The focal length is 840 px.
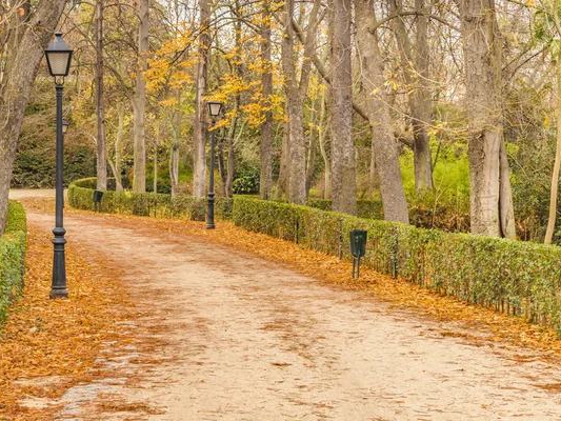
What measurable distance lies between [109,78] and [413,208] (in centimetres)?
2192

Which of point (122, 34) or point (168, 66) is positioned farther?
point (122, 34)

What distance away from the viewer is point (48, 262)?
63.6 ft

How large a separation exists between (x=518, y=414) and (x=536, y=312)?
15.3 ft

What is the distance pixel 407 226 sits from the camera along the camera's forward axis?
53.7ft

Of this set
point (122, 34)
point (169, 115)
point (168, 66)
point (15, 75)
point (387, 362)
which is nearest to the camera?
point (387, 362)

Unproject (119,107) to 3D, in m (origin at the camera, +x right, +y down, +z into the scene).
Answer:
(-9.03, -5.76, 47.05)

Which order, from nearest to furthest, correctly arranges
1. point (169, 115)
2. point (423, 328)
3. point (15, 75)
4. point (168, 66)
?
point (423, 328) → point (15, 75) → point (168, 66) → point (169, 115)

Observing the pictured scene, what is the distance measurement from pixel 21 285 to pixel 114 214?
71.9 feet

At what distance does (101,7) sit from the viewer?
33.3 m

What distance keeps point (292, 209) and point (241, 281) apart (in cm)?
697

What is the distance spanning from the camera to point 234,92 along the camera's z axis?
1156 inches

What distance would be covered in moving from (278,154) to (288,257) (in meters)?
28.1

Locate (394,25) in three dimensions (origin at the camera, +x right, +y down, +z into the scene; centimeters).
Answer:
(368, -598, 2715)

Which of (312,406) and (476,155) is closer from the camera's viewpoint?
(312,406)

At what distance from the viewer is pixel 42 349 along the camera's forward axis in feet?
33.5

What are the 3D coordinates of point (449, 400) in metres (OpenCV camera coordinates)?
(1.62, 1.82, 8.03)

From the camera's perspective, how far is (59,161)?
553 inches

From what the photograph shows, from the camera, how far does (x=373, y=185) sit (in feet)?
138

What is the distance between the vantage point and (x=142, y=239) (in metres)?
24.8

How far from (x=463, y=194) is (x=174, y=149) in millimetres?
18943

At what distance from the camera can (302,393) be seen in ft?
26.8

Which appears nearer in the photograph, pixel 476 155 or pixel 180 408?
pixel 180 408
